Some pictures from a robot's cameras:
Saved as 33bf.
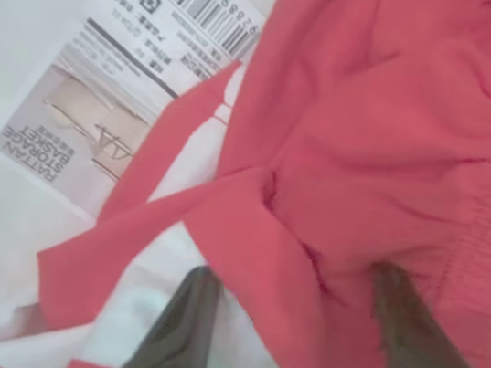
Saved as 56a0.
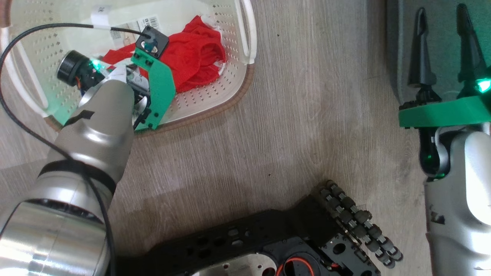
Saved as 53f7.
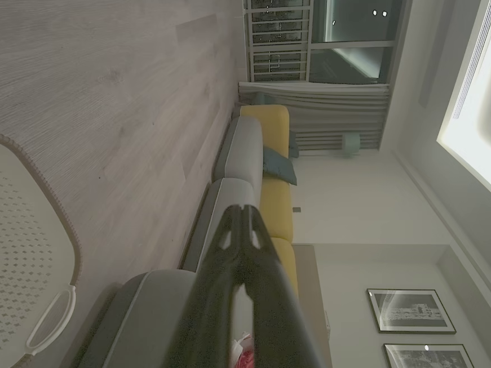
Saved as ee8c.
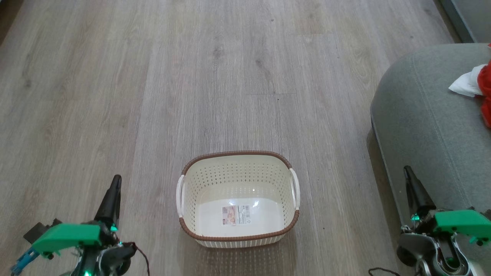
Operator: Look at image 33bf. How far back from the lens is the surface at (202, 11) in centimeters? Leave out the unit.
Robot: 14.2
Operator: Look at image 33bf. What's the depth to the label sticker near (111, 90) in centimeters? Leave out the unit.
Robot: 14.7
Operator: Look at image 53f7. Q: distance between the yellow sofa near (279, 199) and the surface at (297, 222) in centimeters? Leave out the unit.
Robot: 46.5
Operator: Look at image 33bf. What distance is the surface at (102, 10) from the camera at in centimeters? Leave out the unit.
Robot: 14.1
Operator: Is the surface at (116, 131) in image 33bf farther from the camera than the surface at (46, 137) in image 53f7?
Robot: No
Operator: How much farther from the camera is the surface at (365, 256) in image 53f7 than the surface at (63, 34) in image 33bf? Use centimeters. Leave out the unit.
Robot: 275.0
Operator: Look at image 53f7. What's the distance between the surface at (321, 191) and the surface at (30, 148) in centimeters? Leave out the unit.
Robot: 330.8
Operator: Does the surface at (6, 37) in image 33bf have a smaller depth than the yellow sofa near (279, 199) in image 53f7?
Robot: Yes
